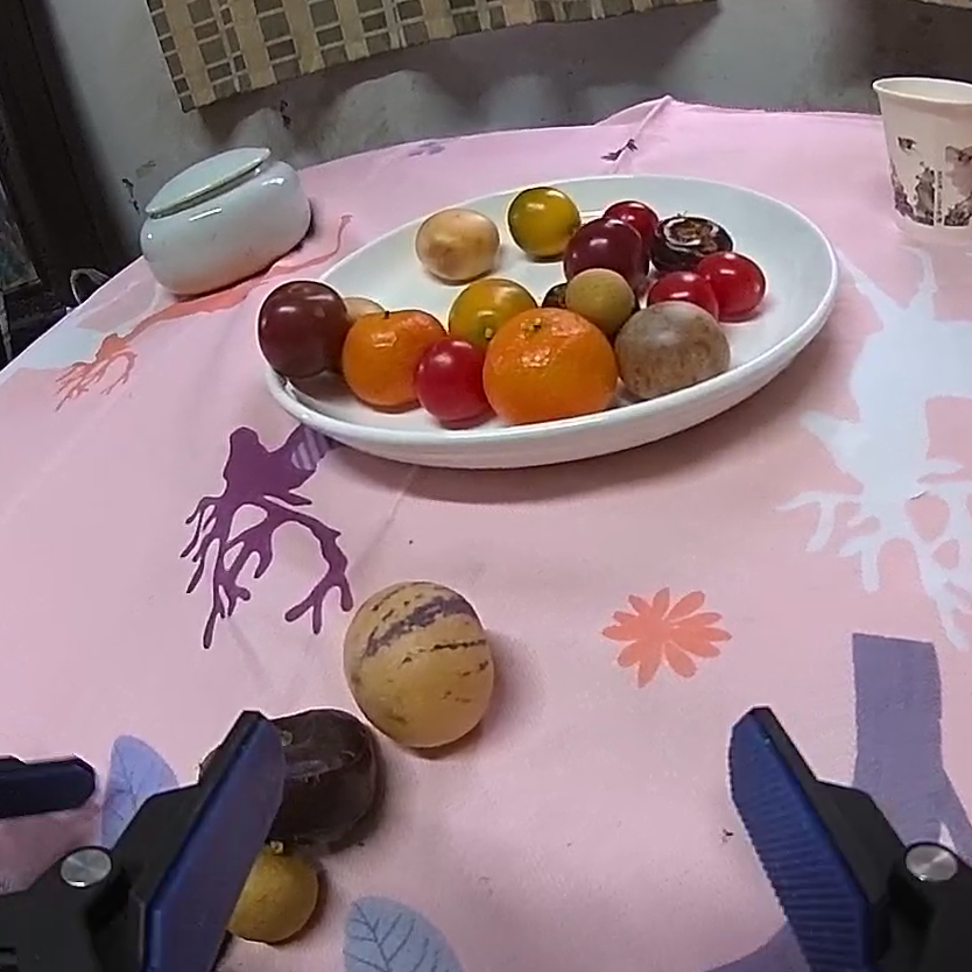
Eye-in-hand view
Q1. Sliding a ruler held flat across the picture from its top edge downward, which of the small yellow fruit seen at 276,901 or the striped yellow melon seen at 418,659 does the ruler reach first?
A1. the striped yellow melon

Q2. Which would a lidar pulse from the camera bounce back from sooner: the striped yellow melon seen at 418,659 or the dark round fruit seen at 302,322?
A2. the striped yellow melon

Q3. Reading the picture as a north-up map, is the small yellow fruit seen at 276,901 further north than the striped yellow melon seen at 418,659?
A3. no

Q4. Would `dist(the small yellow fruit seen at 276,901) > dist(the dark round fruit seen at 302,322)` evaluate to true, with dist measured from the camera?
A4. no

